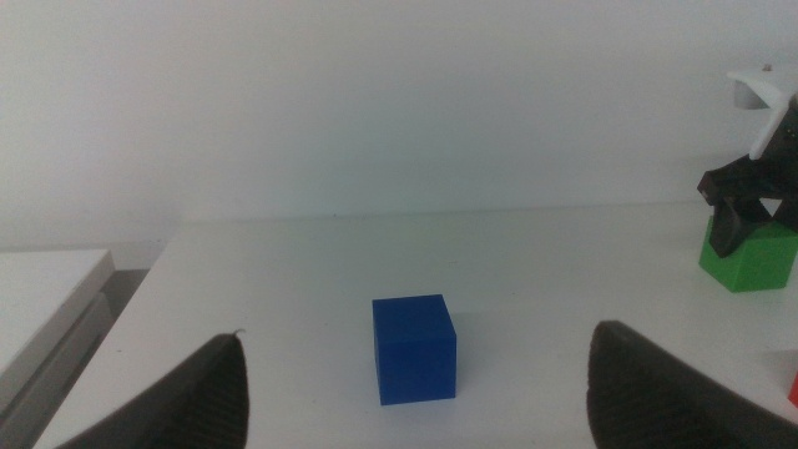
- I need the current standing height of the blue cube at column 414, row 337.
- 5.3 cm
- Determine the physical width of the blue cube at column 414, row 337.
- 5.0 cm
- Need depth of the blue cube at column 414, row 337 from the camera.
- 35.2 cm
